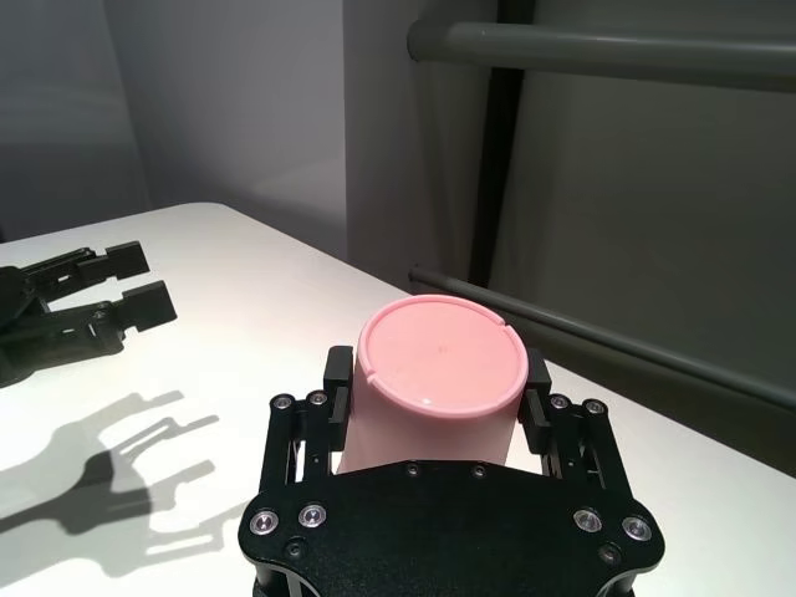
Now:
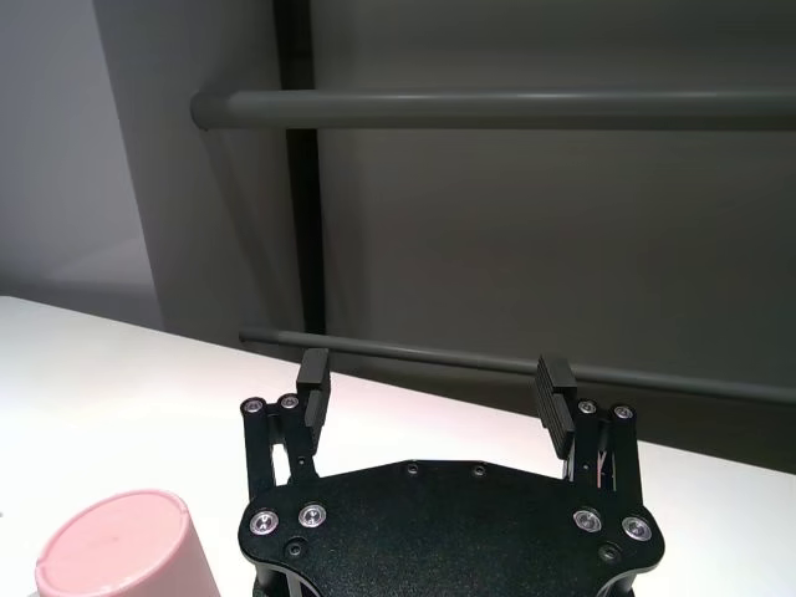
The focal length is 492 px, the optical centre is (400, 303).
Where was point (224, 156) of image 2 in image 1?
[428, 90]
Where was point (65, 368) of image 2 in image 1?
[265, 283]
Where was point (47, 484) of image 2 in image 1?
[251, 393]
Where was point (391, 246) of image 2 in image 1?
[580, 209]
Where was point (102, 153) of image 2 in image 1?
[322, 79]
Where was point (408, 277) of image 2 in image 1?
[592, 246]
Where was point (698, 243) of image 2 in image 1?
out of view
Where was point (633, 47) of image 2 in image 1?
out of view
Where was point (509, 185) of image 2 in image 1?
[747, 160]
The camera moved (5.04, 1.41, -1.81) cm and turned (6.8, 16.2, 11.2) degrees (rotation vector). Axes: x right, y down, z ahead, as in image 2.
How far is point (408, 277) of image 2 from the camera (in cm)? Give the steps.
Same point in image 1: (592, 246)
Lens distortion: small
Without the rotation = (592, 246) rotated by (-6.8, -16.2, -11.2) degrees = (436, 286)
Disparity in x = 436 - 408 = 28 px
Pixels from centre = 436 - 400 = 36 px
Depth = (focal length * move right - pixels from centre * move ahead) / disparity = (492 * 5.04 - 36 * (-1.81)) / 28 = (2479.68 - (-65.16)) / 28 = 2544.84 / 28 = 90.9 cm
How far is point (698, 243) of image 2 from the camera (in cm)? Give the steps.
Same point in image 1: out of view, so can't triangulate
Depth: about 73.3 cm
